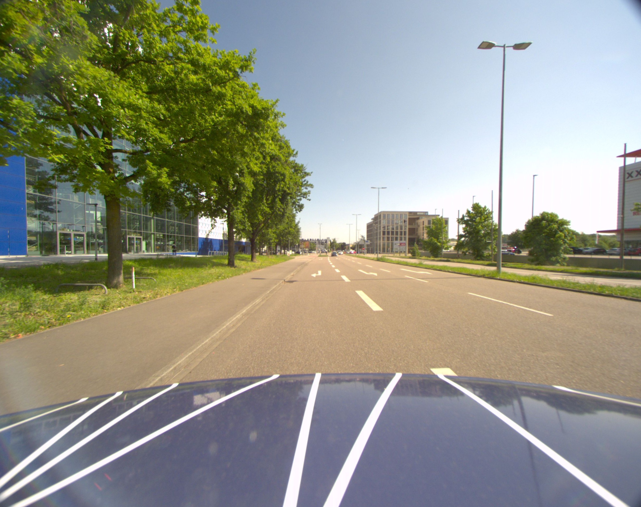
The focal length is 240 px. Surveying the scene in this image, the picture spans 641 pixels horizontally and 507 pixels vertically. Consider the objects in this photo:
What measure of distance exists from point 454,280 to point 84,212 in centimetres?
3335

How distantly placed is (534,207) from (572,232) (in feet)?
39.0

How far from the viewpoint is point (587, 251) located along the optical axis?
178ft

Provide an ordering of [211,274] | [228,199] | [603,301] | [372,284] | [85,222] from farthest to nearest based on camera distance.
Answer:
[85,222] > [228,199] > [211,274] > [372,284] > [603,301]

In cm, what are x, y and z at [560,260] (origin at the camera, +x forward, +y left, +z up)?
(3009, -3005, -92)

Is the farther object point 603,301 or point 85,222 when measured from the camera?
point 85,222

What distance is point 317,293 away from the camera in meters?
9.62

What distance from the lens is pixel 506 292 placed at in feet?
29.4

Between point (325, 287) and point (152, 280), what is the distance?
26.3 feet

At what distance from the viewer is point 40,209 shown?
28383 mm

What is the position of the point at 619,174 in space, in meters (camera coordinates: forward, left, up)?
(69.90, -86.64, 22.77)

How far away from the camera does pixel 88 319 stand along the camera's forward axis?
17.3 feet

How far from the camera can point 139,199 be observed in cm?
780

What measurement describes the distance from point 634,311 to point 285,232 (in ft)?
166

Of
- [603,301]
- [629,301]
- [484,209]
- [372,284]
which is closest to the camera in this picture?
[629,301]

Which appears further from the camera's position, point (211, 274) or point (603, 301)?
point (211, 274)

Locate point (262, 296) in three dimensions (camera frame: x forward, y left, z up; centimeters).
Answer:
(859, 209, -156)

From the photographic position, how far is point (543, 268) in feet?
79.0

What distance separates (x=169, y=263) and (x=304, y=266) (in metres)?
13.1

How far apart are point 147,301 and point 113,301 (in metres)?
0.82

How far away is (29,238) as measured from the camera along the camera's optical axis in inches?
754

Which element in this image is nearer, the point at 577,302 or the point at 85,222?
the point at 577,302

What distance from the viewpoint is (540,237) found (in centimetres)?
2928
